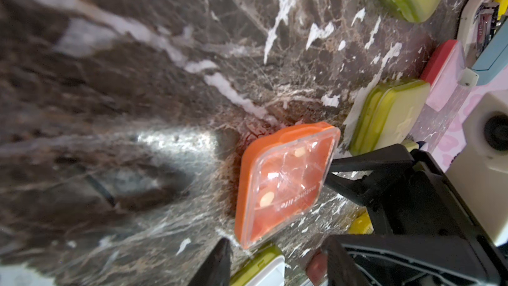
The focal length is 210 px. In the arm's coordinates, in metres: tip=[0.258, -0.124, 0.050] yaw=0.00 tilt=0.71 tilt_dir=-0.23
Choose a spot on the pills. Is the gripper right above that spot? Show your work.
Pills: pixel (266, 199)
Spot straight below the gripper: (249, 212)
Error right in the image ≈ 0.012 m
Error up in the image ≈ -0.003 m
Image right, in the arm's axes = (cos(yaw), sin(yaw)) = (cos(0.00), sin(0.00)) = (1.000, 0.000)
Image up, in the arm's axes = (-sin(yaw), cos(yaw)) = (0.000, 1.000)
Move = error right × image right + error up × image up = 0.012 × (1.000, 0.000) + (-0.003) × (0.000, 1.000) = (0.012, -0.003) m
Goal = tip + move = (0.258, -0.124) + (0.012, -0.003) = (0.270, -0.127) m
Distance to move = √(0.012² + (-0.003)²) = 0.012 m
Lined up (within 0.02 m)? 0.012 < 0.02, so yes
